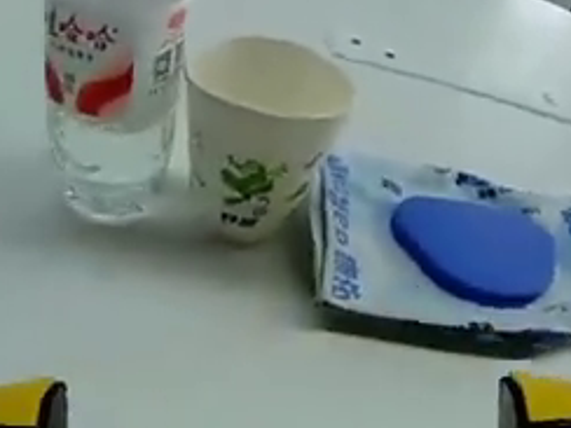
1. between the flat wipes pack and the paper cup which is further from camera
flat wipes pack
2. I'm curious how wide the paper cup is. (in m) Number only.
0.057
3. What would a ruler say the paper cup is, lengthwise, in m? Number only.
0.083
